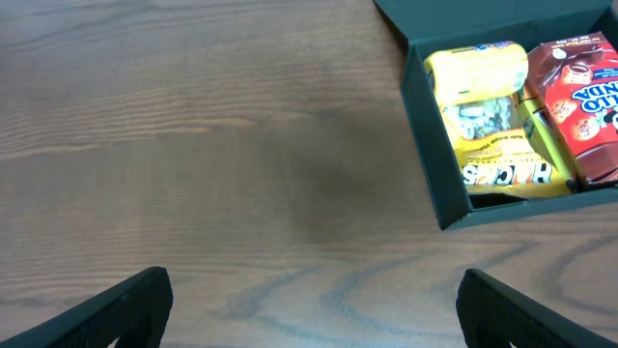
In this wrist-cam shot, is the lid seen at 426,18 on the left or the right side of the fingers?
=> Right.
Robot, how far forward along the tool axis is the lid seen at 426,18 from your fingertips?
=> That'd be 0.318 metres.
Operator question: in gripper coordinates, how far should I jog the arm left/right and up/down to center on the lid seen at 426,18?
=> Move the gripper 0.127 metres right and 0.075 metres up.
